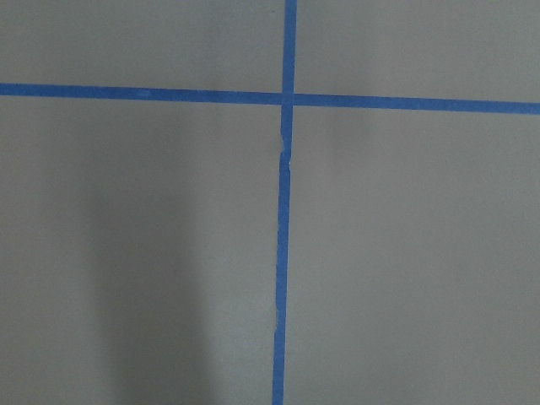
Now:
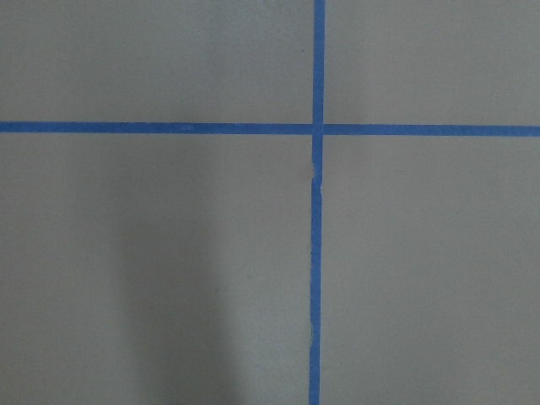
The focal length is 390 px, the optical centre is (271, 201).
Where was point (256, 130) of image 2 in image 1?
[220, 98]
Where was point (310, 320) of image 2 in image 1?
[275, 303]
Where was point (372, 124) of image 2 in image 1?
[346, 95]
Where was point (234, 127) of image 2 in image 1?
[196, 95]
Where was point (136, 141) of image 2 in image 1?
[87, 107]
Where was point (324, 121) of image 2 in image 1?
[295, 91]
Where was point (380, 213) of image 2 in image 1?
[352, 191]
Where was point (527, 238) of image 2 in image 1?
[506, 221]
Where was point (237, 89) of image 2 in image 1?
[200, 52]
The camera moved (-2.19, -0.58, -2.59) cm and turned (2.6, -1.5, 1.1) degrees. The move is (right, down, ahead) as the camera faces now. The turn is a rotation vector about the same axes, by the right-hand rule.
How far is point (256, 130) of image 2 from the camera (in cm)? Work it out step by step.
Same point in image 1: (220, 98)
Lens distortion: small
With the camera's turn undone = (220, 98) rotated by (-2.6, 1.5, -1.1) degrees = (229, 118)
Disparity in x = 229 - 256 = -27 px
Pixels from centre = 229 - 271 = -42 px
Depth = (focal length * move right - pixels from centre * move ahead) / disparity = (390 * (-2.19) - (-42) * (-2.59)) / (-27) = (-854.1 - 108.78) / (-27) = -962.88 / (-27) = 35.7 cm
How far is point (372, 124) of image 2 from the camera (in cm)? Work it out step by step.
Same point in image 1: (346, 95)
Lens distortion: small
With the camera's turn undone = (346, 95) rotated by (-2.6, 1.5, -1.1) degrees = (354, 112)
Disparity in x = 354 - 372 = -18 px
Pixels from centre = 354 - 271 = 83 px
Depth = (focal length * move right - pixels from centre * move ahead) / disparity = (390 * (-2.19) - 83 * (-2.59)) / (-18) = (-854.1 - (-214.97)) / (-18) = -639.13 / (-18) = 35.5 cm
